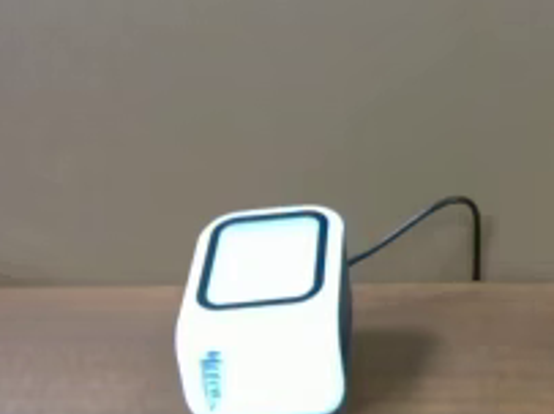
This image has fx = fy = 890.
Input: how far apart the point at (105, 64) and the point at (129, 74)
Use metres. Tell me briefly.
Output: Somewhere around 0.019m.
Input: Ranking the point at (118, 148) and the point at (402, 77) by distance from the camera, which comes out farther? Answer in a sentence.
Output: That would be the point at (118, 148).
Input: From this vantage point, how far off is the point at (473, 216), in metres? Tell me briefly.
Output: About 0.621m.
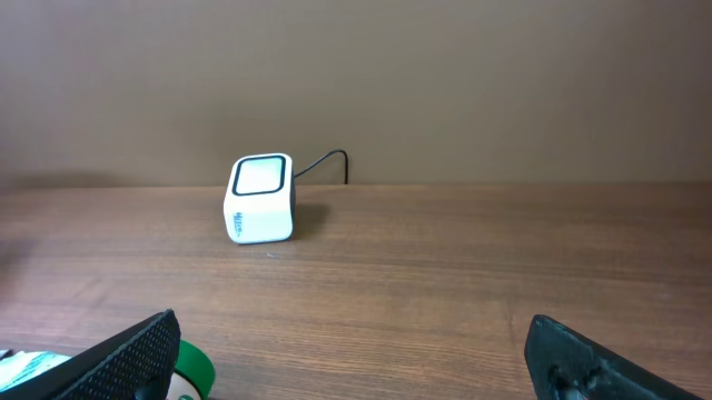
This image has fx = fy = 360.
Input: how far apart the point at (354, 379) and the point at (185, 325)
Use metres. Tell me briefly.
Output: Somewhere around 0.186m.
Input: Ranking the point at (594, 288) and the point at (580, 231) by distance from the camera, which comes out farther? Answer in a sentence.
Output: That would be the point at (580, 231).
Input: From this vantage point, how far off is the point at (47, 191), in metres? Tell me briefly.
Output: About 0.747m.
